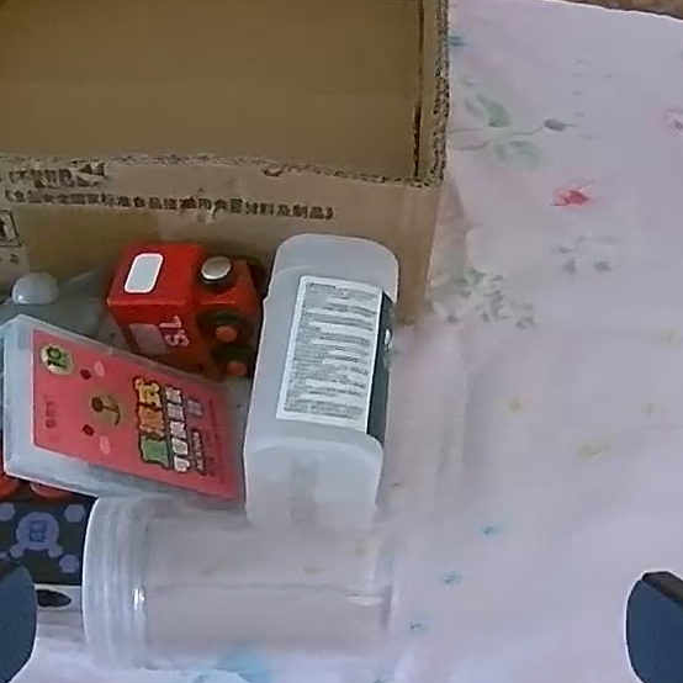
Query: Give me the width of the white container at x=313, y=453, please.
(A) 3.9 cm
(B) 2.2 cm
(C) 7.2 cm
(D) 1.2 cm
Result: A
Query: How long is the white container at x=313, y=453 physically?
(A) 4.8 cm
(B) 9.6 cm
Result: B
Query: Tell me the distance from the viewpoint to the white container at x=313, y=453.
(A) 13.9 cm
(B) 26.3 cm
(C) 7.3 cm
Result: B
